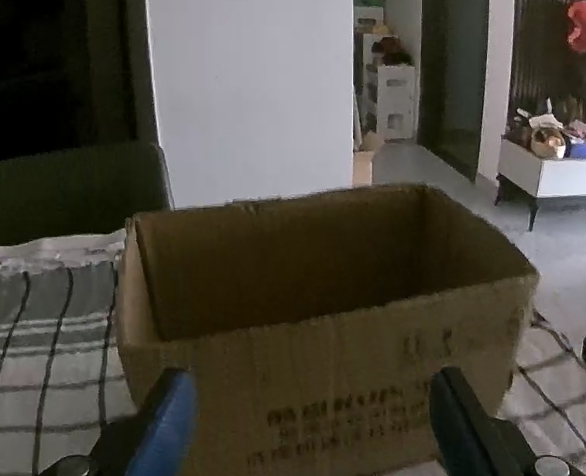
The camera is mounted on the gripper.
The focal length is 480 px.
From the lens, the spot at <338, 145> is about 1.451 meters away.
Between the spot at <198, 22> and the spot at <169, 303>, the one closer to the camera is the spot at <169, 303>.
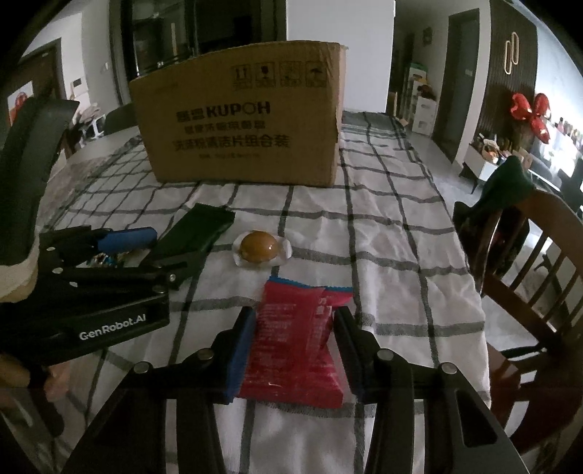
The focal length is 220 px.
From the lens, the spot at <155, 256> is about 0.159 meters away.
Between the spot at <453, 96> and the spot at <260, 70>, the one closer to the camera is the spot at <260, 70>.
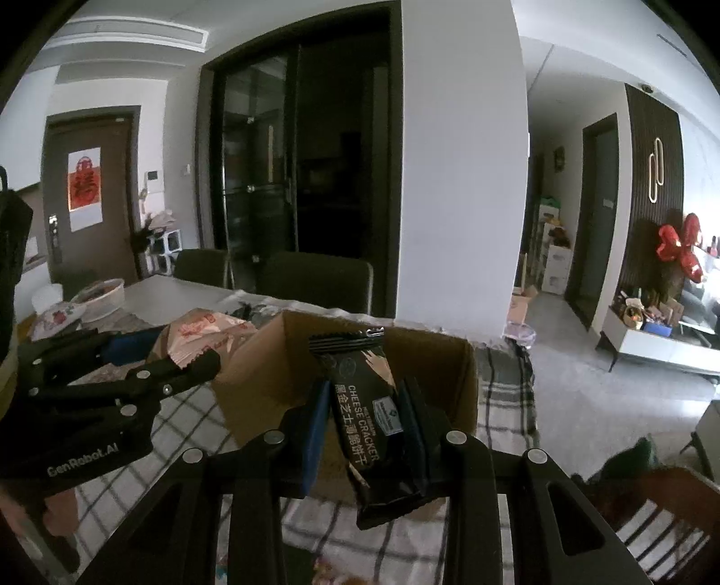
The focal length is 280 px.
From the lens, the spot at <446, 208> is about 1.179 meters away.
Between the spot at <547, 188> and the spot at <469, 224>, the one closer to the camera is the spot at <469, 224>.
